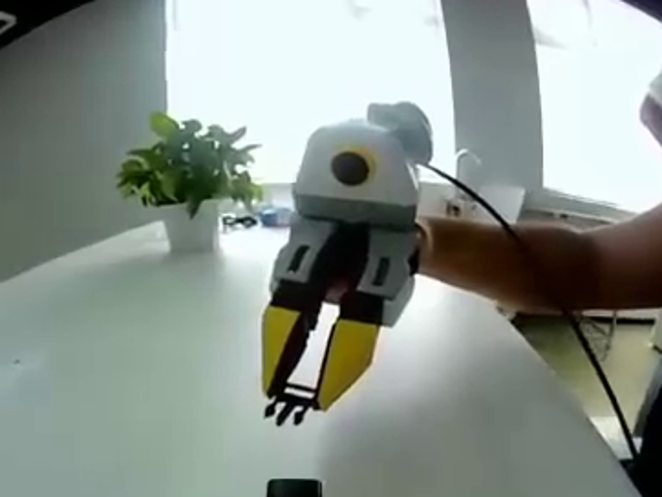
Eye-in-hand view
Q: Depth to the large white oval table at 28,479, please. In m, please.
A: 0.17 m
Q: Between the potted plant at 189,178 and pixel 139,214, which is nearer the lens?
A: the potted plant at 189,178
Q: So how far is the large white oval table at 28,479 from the potted plant at 189,178, in m?
A: 0.76 m
Q: Judging from the image, how far is pixel 450,207 from pixel 534,459, in m?
A: 2.10 m
